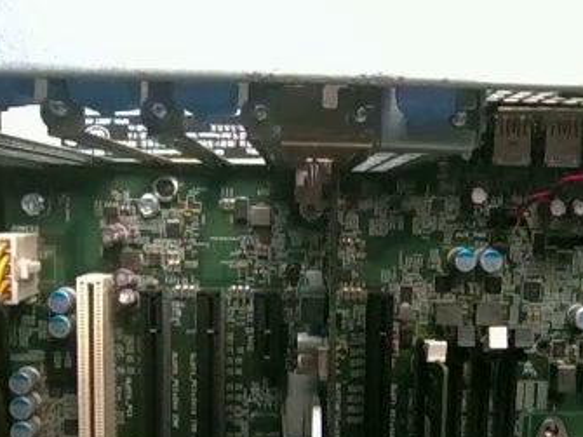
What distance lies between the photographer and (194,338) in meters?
0.25

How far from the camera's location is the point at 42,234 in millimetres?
252

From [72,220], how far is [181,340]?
5.9cm

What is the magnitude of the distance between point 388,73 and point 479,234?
0.16 metres

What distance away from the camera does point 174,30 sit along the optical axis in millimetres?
101

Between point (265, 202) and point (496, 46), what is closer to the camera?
point (496, 46)

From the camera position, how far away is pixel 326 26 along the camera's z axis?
0.10 m

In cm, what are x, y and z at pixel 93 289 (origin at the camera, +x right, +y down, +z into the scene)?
(-6.9, 2.5, 24.2)

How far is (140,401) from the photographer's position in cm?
25.2

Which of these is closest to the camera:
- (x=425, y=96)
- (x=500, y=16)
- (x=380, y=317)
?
(x=500, y=16)

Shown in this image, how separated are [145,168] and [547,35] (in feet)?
0.58

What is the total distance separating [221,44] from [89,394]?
176mm

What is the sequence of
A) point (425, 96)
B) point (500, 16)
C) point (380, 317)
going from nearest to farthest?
point (500, 16), point (425, 96), point (380, 317)

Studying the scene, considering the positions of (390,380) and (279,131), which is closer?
(279,131)

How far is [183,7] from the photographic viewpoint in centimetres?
10.1

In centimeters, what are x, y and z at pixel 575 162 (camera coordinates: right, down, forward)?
(9.9, -1.9, 23.6)

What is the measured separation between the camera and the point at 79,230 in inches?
9.93

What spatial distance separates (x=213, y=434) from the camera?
25.1 cm

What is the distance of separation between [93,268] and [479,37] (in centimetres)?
18.7

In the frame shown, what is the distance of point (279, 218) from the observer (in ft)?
0.83

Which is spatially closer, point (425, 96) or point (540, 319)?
point (425, 96)

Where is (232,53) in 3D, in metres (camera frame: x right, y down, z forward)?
(-0.008, -0.024, 0.101)

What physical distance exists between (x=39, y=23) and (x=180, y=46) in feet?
0.07
